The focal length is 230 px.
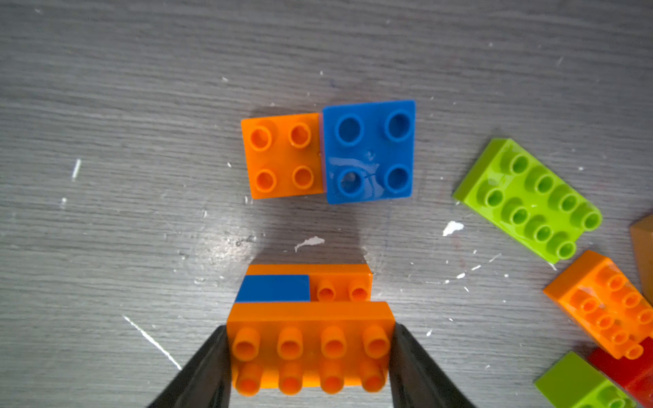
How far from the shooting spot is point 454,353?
0.138 meters

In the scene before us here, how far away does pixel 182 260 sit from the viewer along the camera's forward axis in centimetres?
11.5

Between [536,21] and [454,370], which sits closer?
[536,21]

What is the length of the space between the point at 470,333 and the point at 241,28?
7.34 inches

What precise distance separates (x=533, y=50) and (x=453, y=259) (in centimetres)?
9.3

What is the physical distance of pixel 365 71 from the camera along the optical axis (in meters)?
0.096

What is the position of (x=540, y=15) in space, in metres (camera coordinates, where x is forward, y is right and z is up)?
(0.093, 0.091, 0.072)

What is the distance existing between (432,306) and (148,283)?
0.499 feet

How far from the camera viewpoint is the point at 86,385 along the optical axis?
0.133m

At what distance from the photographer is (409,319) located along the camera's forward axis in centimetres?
13.0

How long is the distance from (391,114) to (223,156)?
72 mm

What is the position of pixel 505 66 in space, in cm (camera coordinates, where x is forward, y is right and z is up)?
(9.7, 8.1, 5.5)

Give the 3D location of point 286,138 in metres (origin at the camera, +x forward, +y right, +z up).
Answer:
(0.090, -0.012, 0.024)

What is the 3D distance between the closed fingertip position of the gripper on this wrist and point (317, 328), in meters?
0.015

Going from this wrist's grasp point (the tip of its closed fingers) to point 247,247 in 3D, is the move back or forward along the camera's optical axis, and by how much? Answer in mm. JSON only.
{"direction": "forward", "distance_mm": 19}

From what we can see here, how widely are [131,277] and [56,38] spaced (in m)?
0.099

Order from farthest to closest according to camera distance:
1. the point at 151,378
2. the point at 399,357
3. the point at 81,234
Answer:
the point at 151,378
the point at 81,234
the point at 399,357

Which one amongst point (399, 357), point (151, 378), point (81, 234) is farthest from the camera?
point (151, 378)

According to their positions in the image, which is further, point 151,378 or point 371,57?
point 151,378

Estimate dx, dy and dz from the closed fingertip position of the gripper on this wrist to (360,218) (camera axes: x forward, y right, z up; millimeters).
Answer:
(17, 20, 45)

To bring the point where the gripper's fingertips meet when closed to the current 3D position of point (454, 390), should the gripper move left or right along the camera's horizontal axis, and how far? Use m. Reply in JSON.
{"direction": "right", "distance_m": 0.041}

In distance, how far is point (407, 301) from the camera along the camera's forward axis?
127 mm

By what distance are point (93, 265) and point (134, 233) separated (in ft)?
0.091

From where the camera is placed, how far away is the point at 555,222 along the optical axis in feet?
0.350

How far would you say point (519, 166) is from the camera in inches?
3.89

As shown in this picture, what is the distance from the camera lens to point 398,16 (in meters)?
0.091
